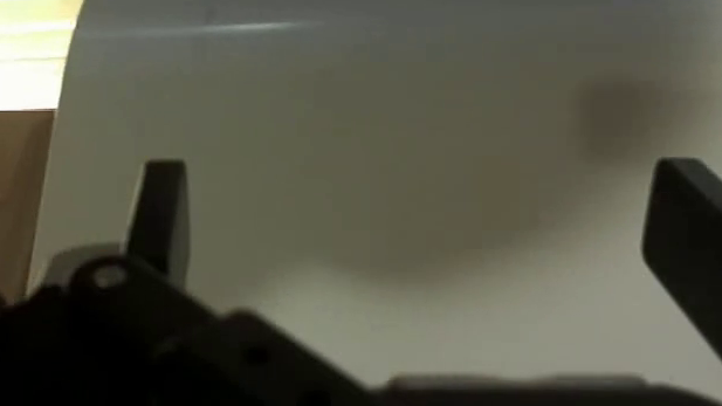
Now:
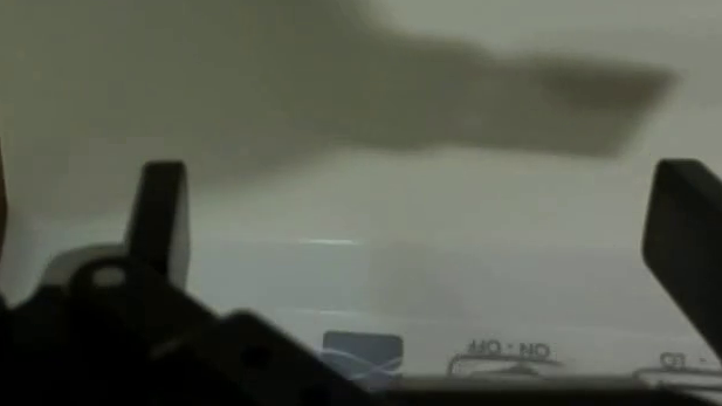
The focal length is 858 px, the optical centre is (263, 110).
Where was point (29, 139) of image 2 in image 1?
hidden
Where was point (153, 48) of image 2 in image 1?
hidden
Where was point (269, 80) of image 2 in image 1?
[270, 292]
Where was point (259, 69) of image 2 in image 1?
[262, 283]
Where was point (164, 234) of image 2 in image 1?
on the gripper
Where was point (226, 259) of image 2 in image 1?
out of view
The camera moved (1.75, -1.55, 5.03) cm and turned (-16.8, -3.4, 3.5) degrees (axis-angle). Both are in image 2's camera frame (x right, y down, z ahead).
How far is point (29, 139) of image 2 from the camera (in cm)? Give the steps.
Same point in image 1: hidden, so can't triangulate
Estimated depth ≈ 26.0 cm
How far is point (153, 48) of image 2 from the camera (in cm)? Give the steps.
Same point in image 1: hidden, so can't triangulate
Estimated depth ≈ 21.8 cm
